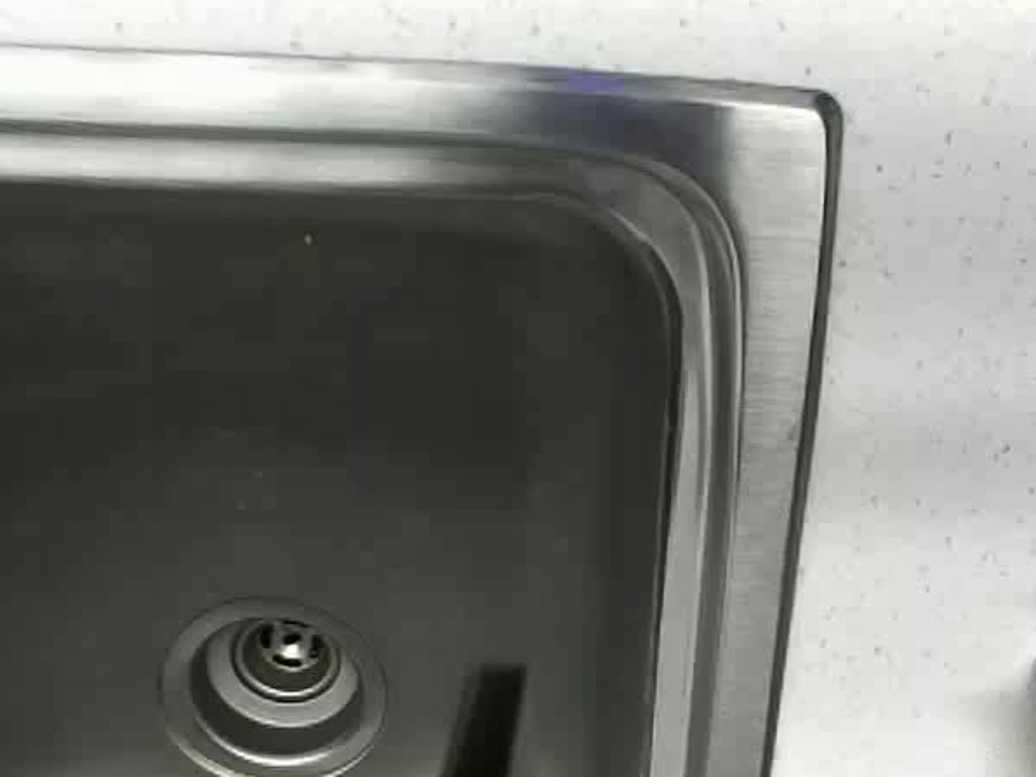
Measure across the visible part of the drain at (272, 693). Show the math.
Real size: about 11.2 cm
Edges: (162, 693), (383, 693)
Size in the image = 383 - 162 = 221 px
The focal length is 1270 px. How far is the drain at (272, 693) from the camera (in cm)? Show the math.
Depth = focal length * real size / size in the image = 1270 * 11.2 / 221 = 64.4 cm
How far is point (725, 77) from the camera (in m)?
0.401
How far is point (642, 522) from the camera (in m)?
0.508
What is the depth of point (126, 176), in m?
0.400
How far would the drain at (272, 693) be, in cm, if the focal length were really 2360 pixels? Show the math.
Depth = focal length * real size / size in the image = 2360 * 11.2 / 221 = 119.6 cm
